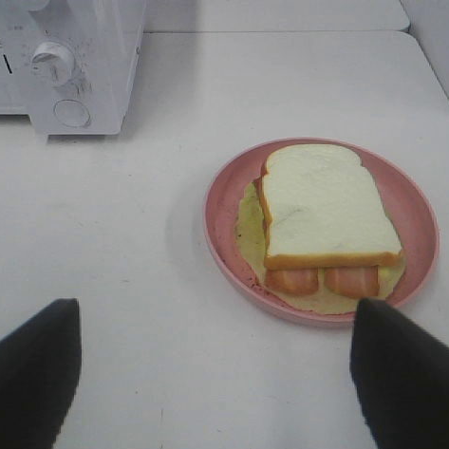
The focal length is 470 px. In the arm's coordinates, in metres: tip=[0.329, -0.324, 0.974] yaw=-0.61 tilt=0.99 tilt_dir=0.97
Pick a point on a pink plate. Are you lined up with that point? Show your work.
Pink plate: pixel (408, 204)
Where the gripper would land if lowered vertically: below the image
Offset right in the image ≈ 0.185 m
Offset up in the image ≈ 0.224 m
Image right, in the arm's axes = (cos(yaw), sin(yaw)) = (cos(-0.61), sin(-0.61)) = (0.820, -0.573)
Image up, in the arm's axes = (-sin(yaw), cos(yaw)) = (0.573, 0.820)
Move = offset right × image right + offset up × image up = 0.185 × (0.820, -0.573) + 0.224 × (0.573, 0.820) = (0.280, 0.078) m
New position = tip + move = (0.329, -0.324) + (0.280, 0.078) = (0.609, -0.246) m
Length of the move = √(0.280² + 0.078²) = 0.291 m
Lined up (within 0.02 m)? 0.291 ≥ 0.02, so no
